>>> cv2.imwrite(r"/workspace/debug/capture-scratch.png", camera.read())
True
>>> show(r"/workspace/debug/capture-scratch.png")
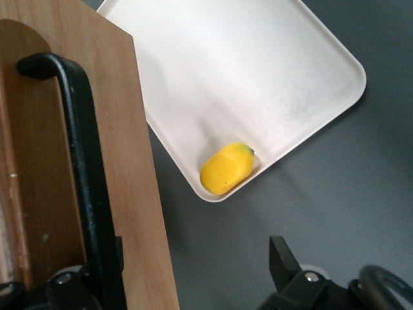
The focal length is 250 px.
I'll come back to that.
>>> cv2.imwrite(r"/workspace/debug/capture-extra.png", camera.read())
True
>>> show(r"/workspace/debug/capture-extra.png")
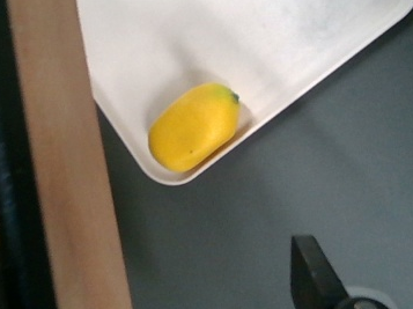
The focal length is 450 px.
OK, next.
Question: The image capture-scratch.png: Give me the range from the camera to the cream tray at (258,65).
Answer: 33.6 cm

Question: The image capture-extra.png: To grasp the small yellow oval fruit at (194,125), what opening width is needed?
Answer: 5.0 cm

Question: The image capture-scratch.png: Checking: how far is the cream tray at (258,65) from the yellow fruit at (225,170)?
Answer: 15.0 cm

